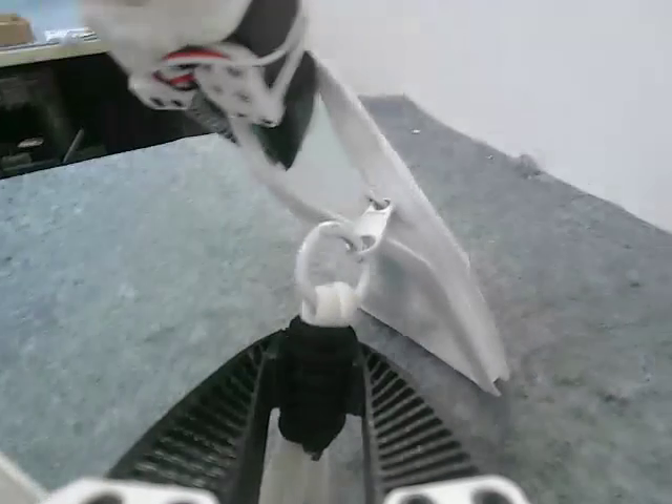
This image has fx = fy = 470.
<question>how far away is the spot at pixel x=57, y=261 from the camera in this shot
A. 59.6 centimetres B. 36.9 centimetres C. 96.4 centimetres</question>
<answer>B. 36.9 centimetres</answer>
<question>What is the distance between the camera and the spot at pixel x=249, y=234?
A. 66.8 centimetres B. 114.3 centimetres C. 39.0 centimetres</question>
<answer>C. 39.0 centimetres</answer>
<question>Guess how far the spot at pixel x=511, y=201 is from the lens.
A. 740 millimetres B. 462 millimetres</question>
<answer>B. 462 millimetres</answer>
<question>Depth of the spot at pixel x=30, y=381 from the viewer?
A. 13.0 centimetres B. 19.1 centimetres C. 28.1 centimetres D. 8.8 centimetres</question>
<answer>C. 28.1 centimetres</answer>
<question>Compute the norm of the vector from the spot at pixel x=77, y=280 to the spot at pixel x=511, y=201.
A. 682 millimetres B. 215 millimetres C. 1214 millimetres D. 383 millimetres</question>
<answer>D. 383 millimetres</answer>
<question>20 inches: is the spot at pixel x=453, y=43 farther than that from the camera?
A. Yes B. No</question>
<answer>A. Yes</answer>
